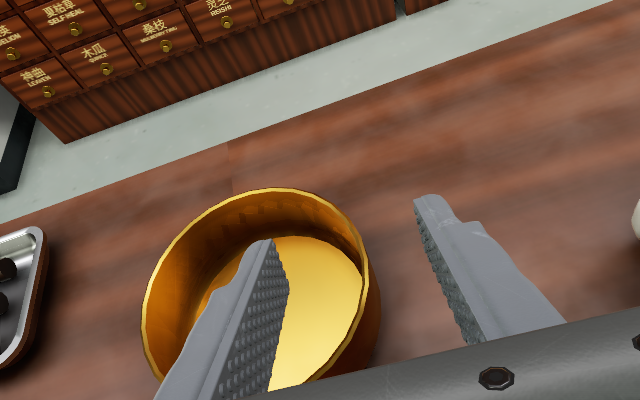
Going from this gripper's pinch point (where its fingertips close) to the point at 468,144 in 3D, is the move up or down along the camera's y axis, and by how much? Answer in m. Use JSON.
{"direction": "up", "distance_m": 0.055}

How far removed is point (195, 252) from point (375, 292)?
111 mm

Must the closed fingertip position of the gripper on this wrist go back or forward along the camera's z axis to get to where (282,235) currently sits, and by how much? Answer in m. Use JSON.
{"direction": "forward", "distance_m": 0.106}

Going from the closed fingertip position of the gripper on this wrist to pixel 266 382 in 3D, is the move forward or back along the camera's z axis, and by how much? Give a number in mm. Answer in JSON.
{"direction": "back", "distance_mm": 52}

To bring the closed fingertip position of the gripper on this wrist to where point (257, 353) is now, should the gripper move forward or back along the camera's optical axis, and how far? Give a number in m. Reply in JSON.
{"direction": "back", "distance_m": 0.055}

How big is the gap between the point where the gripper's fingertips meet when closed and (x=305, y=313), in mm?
87

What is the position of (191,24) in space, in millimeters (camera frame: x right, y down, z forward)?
(-462, -631, 1640)

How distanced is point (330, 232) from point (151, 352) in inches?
4.59

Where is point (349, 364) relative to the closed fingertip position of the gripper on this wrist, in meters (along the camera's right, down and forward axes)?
(0.002, 0.056, 0.023)

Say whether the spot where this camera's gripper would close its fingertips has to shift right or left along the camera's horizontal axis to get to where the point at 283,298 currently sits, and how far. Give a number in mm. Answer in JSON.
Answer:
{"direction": "left", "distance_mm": 26}

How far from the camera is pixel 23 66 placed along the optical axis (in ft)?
5.336

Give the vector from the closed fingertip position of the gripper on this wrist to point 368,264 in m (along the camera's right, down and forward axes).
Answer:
(0.011, 0.012, 0.033)

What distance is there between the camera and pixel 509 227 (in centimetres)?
25.6

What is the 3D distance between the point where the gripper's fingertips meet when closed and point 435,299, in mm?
85

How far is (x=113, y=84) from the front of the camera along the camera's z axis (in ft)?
5.823

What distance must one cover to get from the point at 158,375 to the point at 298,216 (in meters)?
0.114

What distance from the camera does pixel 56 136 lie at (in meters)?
1.898

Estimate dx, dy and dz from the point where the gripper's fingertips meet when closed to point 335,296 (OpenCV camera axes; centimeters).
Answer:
(-0.3, 3.6, 7.2)

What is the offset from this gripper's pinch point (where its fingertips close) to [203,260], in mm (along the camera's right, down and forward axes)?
(-83, 19, 94)

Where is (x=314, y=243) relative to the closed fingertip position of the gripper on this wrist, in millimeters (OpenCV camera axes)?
(-15, 8, 97)
